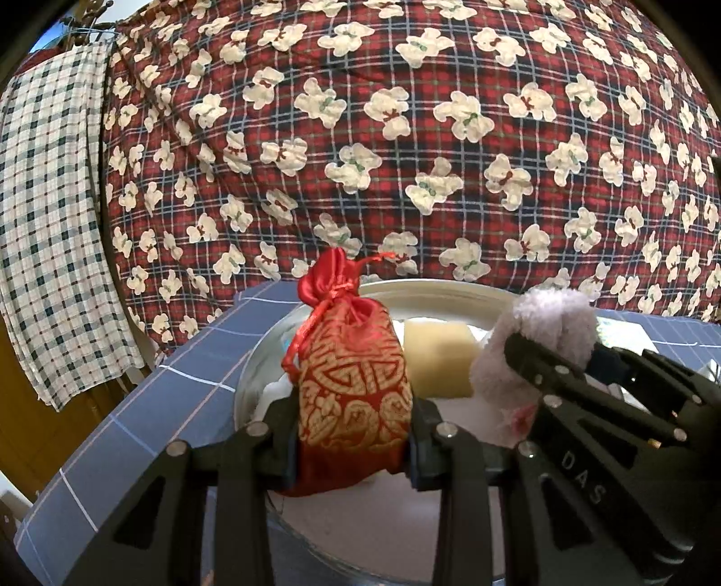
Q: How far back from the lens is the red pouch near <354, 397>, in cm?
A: 7.9 cm
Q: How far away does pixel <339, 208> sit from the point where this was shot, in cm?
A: 37.6 cm
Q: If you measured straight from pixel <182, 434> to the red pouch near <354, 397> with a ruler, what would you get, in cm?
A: 19.1 cm
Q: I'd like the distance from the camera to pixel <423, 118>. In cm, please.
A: 28.1 cm
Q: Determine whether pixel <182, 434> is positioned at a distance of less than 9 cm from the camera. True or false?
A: False
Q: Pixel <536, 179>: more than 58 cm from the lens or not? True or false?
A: False
